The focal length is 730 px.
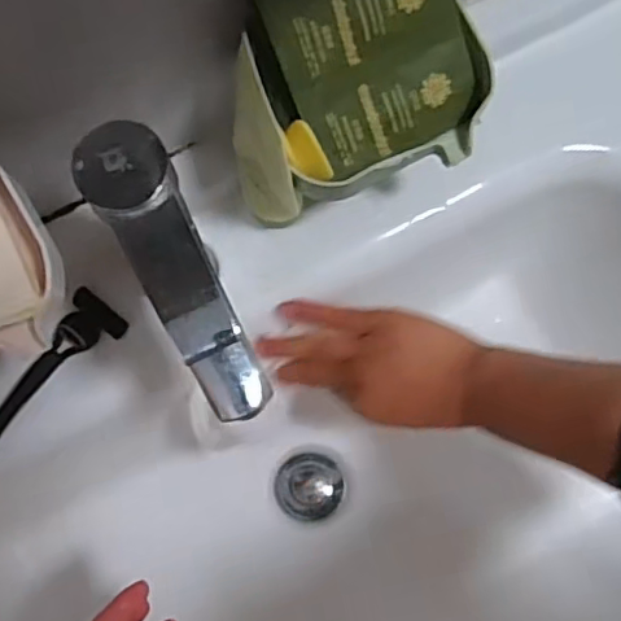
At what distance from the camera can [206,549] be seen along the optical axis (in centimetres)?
58.9

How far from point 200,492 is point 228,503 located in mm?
26

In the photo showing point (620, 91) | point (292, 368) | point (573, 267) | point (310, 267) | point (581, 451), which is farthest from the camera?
point (620, 91)

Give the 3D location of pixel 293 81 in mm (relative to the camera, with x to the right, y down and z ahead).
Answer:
(-8, -117, 386)

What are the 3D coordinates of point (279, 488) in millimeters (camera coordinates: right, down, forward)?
(-26, 151, 607)

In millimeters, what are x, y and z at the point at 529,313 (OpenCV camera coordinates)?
(183, 3, 608)

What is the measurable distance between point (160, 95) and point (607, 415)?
0.989 ft

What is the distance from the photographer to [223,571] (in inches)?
23.13

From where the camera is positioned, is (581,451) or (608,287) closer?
(581,451)

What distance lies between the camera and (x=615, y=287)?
0.549 m

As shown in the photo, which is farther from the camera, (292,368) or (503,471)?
(503,471)

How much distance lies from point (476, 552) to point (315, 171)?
0.353 metres

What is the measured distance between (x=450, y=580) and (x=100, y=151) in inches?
17.30

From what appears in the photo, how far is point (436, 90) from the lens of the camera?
1.365ft

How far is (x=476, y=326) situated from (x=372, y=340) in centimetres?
19.9

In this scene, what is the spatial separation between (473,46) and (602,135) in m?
0.441

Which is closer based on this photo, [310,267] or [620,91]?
[310,267]

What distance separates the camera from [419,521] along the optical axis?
600 millimetres

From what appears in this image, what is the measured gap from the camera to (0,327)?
349mm

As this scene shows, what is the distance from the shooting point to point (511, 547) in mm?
575

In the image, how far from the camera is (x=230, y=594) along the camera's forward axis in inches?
22.96

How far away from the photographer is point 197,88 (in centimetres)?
44.2

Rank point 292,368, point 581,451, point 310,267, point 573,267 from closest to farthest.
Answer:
point 581,451, point 292,368, point 573,267, point 310,267
